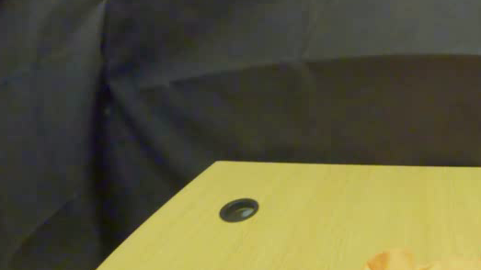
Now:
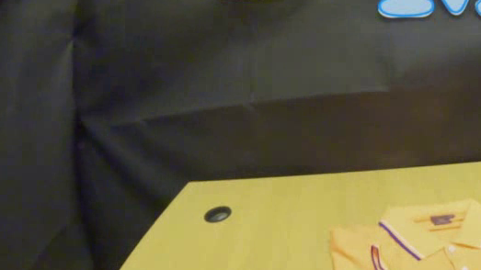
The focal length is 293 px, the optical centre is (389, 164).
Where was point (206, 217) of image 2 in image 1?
[224, 212]
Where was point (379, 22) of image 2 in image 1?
out of view
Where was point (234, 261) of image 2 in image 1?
out of view
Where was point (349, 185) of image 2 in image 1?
[436, 186]
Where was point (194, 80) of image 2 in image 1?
[233, 32]
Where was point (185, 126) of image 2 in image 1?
[217, 90]
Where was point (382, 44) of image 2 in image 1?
out of view
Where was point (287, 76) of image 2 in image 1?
[358, 27]
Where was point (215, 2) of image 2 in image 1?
out of view
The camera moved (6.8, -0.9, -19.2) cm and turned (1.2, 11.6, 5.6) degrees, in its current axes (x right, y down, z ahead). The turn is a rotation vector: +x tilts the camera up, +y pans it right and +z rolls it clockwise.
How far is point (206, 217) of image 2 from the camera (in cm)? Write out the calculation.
Match in image 1: (224, 212)
Lens distortion: too large to triangulate
Estimated depth ≈ 48.5 cm
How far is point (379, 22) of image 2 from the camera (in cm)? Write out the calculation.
Match in image 1: out of view, so can't triangulate
Estimated depth ≈ 57.5 cm
